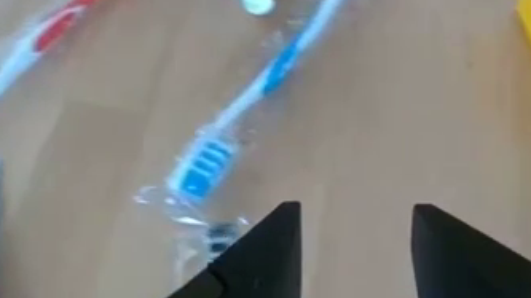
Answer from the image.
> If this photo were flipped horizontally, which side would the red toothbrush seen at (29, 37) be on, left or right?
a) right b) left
a) right
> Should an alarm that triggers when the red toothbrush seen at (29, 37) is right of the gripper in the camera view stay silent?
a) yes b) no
a) yes
